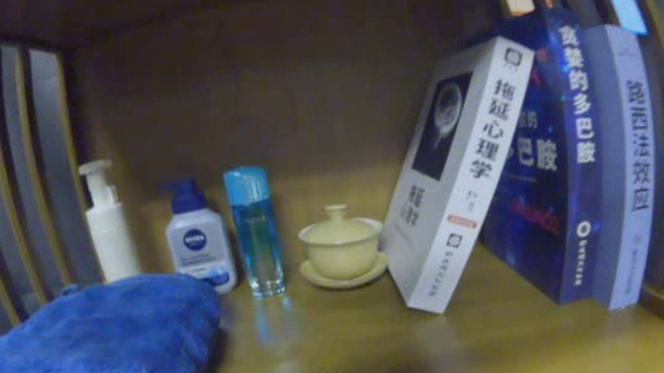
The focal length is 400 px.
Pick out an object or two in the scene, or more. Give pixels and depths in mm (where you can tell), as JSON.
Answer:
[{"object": "white-and-blue bottle", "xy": [200, 237], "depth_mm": 378}, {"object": "folded blue towel", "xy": [102, 356], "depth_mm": 174}, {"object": "saucer", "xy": [327, 282], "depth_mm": 354}, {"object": "clear blue bottle", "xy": [255, 229]}, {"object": "white pump bottle", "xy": [108, 223], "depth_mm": 366}]

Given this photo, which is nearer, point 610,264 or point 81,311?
point 81,311

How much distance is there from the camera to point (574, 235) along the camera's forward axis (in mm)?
271

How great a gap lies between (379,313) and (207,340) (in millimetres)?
144

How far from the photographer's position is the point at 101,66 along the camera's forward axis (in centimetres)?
41.9

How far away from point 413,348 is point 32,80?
0.482 metres

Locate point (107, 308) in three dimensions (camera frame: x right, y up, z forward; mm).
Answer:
(-160, -92, 236)

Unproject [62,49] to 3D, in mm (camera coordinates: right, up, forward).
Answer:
(-329, 221, 389)

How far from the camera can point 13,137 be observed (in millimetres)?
296

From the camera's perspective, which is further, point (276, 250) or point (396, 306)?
point (276, 250)

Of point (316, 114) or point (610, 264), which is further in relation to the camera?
point (316, 114)

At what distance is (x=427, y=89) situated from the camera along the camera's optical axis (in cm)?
45.0

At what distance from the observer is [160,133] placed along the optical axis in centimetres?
43.8

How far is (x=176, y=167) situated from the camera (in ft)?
1.456

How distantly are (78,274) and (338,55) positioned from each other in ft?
1.330

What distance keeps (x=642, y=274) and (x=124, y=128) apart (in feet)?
1.839

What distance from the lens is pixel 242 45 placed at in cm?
43.1

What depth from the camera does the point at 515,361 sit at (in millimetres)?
215
